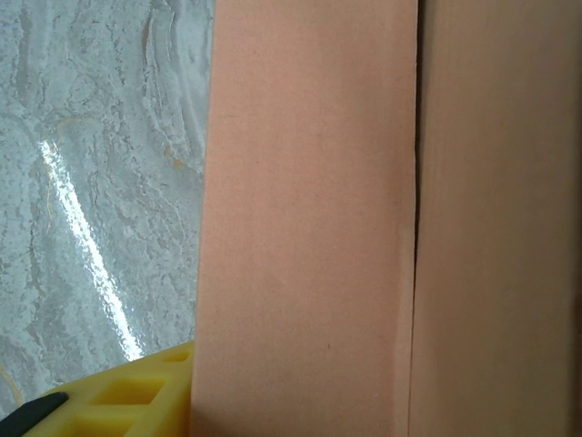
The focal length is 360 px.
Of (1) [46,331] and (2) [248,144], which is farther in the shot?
(1) [46,331]

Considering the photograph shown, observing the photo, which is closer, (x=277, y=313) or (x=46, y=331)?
(x=277, y=313)

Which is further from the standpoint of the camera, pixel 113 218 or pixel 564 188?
pixel 113 218

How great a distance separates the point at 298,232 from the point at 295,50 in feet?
0.110

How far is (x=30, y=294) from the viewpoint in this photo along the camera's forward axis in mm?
158

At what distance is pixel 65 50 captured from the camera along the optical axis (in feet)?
0.548

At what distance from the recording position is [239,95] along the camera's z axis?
0.213 ft

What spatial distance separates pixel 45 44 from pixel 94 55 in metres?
0.023

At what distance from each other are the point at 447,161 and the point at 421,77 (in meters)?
0.020

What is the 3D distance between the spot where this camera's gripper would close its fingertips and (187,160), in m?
0.108

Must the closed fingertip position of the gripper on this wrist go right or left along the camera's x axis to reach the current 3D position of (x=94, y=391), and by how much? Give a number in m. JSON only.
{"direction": "left", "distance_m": 0.038}

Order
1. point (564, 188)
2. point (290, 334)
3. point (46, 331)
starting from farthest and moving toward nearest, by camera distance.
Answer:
point (46, 331) → point (290, 334) → point (564, 188)

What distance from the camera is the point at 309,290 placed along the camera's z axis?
0.062m

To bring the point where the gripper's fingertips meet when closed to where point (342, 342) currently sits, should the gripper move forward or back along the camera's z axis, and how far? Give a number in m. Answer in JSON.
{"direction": "back", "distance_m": 0.033}

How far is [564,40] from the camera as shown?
34mm

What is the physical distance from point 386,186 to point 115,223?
0.461 ft

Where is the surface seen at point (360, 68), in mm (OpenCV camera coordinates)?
(12, -27, 63)

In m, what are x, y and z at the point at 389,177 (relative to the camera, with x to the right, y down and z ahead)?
(0.017, -0.007, 0.061)

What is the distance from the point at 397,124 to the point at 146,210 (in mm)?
133

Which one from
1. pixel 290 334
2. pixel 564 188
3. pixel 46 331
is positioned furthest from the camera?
pixel 46 331

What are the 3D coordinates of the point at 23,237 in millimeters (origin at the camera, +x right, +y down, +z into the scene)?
(-123, 8, 160)

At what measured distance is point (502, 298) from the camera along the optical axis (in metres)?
0.039

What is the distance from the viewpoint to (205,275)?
0.064 m

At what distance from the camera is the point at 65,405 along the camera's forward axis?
0.061 metres

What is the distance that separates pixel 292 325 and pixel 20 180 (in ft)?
0.539

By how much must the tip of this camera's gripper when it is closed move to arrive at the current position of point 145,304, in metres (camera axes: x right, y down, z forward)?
(-0.068, 0.003, 0.067)

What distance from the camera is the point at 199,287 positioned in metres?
0.064
